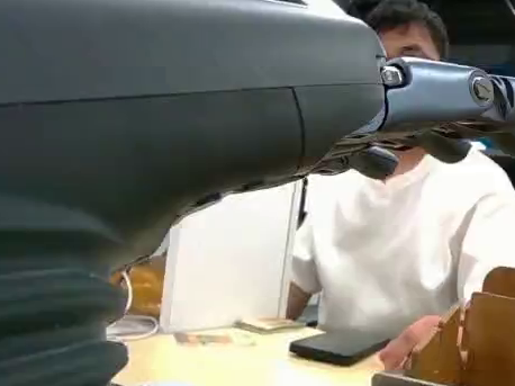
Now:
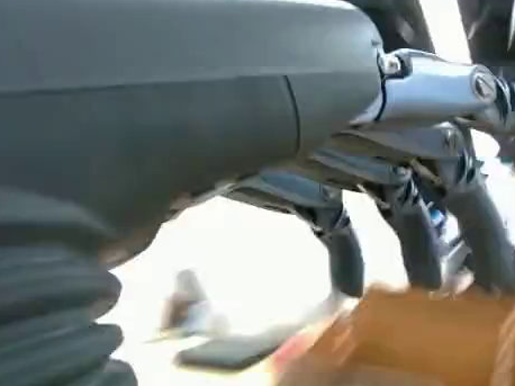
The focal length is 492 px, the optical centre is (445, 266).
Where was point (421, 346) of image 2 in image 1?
out of view
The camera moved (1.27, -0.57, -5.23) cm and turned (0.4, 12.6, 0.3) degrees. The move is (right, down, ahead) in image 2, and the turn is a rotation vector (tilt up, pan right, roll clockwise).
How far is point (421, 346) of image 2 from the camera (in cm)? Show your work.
Same point in image 1: out of view, so can't triangulate
Depth by eye ≈ 28.6 cm
